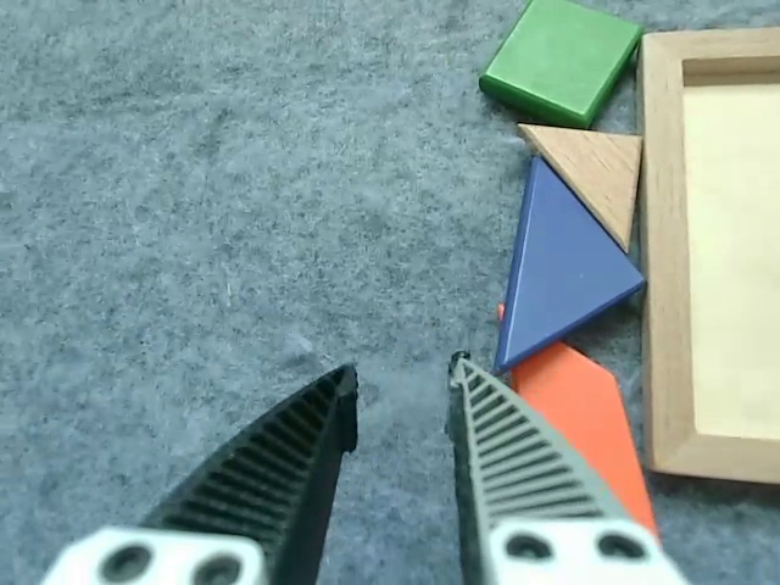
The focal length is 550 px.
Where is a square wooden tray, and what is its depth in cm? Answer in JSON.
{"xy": [711, 82], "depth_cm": 15.6}
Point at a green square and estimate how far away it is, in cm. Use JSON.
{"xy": [562, 57], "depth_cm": 16.0}
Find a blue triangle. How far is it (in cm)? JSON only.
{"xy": [573, 273], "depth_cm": 14.2}
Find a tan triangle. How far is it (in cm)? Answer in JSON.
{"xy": [597, 163], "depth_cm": 15.1}
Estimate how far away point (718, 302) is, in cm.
14.3
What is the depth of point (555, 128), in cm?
15.6
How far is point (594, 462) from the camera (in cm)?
13.0
